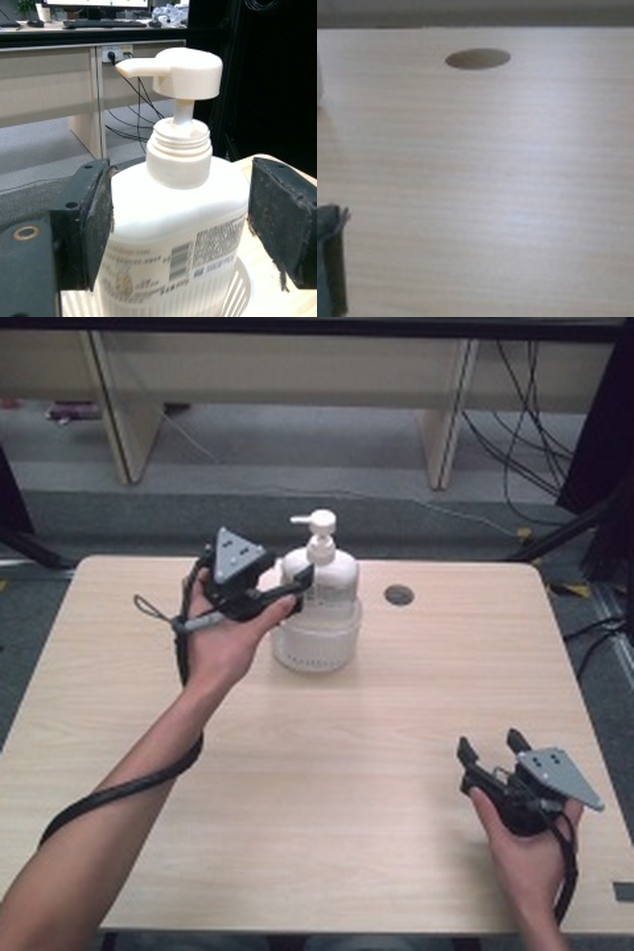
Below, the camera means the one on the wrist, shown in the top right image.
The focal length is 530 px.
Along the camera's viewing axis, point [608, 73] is 14.6 in out.
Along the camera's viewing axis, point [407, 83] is 14.6 in out.
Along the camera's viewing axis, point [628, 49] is 16.2 in out.
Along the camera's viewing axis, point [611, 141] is 11.1 in out.
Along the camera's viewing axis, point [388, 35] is 19.0 in out.
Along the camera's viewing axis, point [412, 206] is 9.4 in out.
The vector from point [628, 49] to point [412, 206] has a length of 9.8 in.
